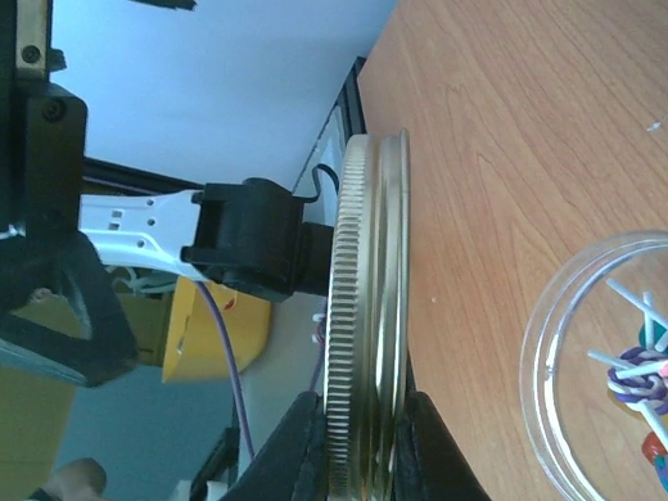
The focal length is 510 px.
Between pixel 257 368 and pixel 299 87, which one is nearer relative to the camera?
pixel 299 87

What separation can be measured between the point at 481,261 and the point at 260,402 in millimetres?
497

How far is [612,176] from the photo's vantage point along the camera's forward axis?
0.22 m

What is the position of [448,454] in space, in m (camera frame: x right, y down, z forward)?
(0.016, 0.028, 0.068)

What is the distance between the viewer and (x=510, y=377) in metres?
0.26

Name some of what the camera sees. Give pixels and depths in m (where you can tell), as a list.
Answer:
- gold lid (366,294): 0.079 m
- clear jar (533,359)

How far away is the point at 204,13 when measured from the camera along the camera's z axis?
58.0cm

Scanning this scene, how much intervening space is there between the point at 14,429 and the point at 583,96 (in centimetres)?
274.8

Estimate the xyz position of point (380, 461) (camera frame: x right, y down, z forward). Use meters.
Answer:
(0.008, 0.035, 0.083)

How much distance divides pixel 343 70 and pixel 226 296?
344mm

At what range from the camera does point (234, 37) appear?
1.989 ft

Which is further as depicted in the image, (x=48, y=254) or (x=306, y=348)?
(x=306, y=348)

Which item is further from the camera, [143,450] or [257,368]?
[143,450]

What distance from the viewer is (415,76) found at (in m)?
0.45

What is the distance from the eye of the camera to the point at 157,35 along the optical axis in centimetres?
59.7

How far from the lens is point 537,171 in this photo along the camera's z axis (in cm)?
27.1

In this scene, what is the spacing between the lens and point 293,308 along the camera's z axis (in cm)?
65.7

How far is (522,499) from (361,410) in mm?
202
